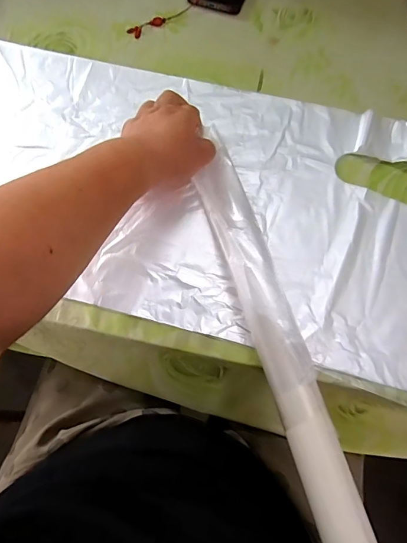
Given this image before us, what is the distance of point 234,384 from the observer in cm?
42.4

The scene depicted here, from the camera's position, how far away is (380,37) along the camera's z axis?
50.4 cm

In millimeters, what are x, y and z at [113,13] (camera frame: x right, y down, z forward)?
(-125, -356, 514)

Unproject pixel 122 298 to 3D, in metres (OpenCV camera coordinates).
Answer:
(-0.084, 0.028, 0.384)

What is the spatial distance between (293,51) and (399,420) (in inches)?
18.59

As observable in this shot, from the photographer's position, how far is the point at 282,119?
46.3 centimetres

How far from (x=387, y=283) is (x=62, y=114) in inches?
16.41

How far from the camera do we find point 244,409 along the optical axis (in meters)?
0.424

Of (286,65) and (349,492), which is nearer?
(349,492)

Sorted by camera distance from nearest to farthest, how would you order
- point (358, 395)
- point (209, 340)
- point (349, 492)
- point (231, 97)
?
point (349, 492) < point (209, 340) < point (358, 395) < point (231, 97)

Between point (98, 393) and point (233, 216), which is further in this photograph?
point (98, 393)

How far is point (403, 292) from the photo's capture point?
1.281 ft

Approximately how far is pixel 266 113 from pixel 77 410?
16.22 inches

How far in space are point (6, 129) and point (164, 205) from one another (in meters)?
0.218

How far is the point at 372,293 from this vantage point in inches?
15.38

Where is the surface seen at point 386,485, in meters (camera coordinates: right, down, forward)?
(0.476, 0.559, 1.018)

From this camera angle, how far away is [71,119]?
0.450 metres

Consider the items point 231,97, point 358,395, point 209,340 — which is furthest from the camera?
point 231,97

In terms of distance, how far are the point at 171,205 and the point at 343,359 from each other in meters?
0.237

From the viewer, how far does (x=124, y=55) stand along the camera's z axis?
49.1 cm

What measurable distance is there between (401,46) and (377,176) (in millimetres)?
199

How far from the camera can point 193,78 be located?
0.484 meters

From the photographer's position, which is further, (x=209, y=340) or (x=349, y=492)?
(x=209, y=340)
